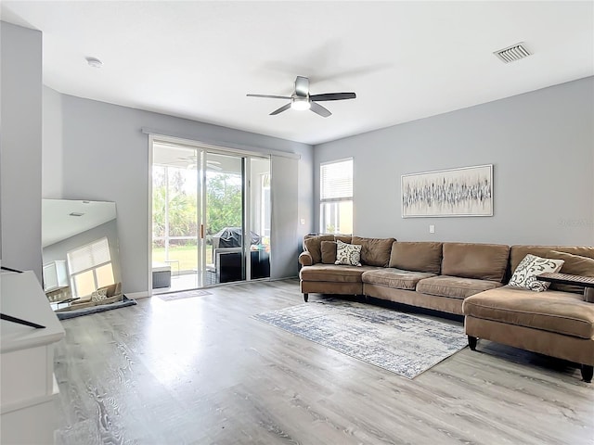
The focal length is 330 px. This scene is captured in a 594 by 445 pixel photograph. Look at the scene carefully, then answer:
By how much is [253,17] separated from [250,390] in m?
2.79

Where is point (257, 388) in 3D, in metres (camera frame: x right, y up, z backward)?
(-0.27, -1.15, -2.30)

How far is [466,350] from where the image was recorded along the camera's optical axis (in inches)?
118

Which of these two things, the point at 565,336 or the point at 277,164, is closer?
the point at 565,336

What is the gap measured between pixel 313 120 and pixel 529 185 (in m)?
3.10

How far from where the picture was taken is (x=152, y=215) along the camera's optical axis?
16.6 ft

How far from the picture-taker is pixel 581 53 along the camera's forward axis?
318 cm

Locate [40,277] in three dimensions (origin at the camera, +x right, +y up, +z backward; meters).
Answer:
(-2.22, -0.48, -2.88)

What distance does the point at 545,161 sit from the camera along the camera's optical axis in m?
4.02

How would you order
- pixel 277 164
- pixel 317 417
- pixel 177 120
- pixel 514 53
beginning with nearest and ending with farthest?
pixel 317 417 < pixel 514 53 < pixel 177 120 < pixel 277 164

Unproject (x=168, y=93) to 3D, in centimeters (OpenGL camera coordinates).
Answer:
(-163, 164, -423)

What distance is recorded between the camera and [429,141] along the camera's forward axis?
515cm

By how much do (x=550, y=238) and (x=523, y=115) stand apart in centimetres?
156

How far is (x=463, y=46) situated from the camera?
3055mm

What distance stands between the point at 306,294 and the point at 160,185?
3.14 m

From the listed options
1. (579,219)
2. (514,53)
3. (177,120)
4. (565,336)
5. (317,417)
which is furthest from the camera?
(177,120)

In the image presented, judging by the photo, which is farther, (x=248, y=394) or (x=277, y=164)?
(x=277, y=164)

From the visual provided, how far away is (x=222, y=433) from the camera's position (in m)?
1.82

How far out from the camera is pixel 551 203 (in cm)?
396

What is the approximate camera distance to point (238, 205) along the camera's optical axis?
601cm

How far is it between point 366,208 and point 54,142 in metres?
4.76

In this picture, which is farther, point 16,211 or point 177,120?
point 177,120

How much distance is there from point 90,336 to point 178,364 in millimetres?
1280
